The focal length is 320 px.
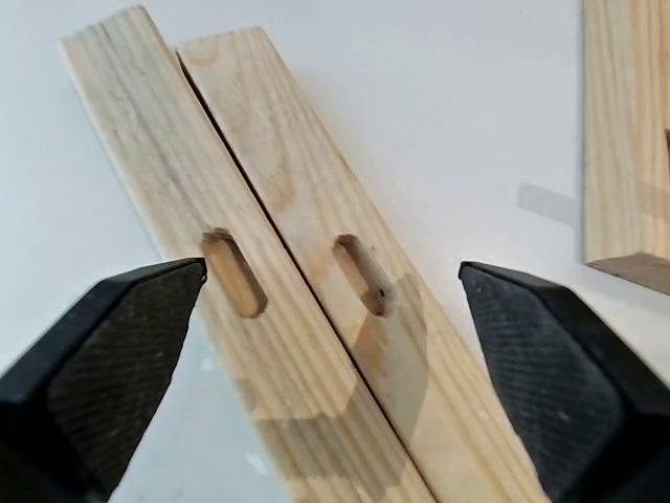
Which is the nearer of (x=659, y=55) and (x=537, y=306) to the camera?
(x=537, y=306)

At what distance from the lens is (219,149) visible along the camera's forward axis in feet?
0.380

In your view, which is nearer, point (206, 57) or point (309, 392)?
point (309, 392)

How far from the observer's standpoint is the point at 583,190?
16.1cm

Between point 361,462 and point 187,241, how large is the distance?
89mm

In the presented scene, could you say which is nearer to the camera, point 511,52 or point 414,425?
point 414,425

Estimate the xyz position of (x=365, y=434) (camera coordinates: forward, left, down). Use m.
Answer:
(0.098, -0.010, 0.054)

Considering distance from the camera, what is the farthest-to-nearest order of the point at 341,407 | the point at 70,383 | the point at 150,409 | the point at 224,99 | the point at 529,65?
the point at 529,65, the point at 224,99, the point at 341,407, the point at 150,409, the point at 70,383

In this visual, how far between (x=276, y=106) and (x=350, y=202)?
0.156 ft

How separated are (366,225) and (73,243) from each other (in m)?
0.110

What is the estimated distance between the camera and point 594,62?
0.582 feet

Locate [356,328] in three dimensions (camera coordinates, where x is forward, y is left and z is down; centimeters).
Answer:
(10.6, -0.8, 2.3)

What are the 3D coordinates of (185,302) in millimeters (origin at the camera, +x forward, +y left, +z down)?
(84, 39, 11)

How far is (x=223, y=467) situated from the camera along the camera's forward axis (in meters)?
0.107

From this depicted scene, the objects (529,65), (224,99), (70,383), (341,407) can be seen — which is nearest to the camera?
(70,383)

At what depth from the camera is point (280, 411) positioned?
9.7 cm

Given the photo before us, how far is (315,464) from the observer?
0.094m

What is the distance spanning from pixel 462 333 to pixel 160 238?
12.1cm

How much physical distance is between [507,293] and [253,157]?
94 millimetres

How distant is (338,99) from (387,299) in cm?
10.2

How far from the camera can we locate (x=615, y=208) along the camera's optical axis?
5.40 inches

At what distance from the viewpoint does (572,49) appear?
188mm

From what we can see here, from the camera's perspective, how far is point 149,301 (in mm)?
69
